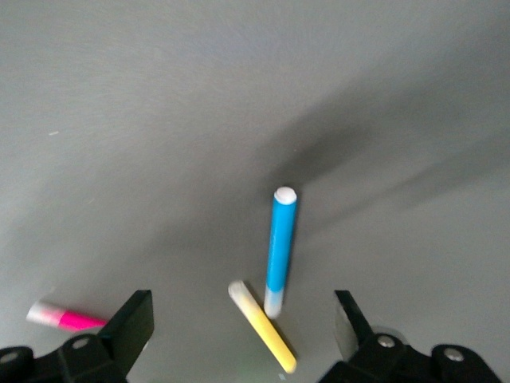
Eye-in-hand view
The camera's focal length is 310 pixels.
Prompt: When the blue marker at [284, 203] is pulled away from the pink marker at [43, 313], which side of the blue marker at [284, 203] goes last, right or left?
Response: left

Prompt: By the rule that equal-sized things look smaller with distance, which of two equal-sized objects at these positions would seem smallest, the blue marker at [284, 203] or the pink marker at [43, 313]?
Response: the pink marker

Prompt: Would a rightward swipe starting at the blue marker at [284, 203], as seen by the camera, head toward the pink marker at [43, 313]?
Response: no

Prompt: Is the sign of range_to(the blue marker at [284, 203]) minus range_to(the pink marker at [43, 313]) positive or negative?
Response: negative

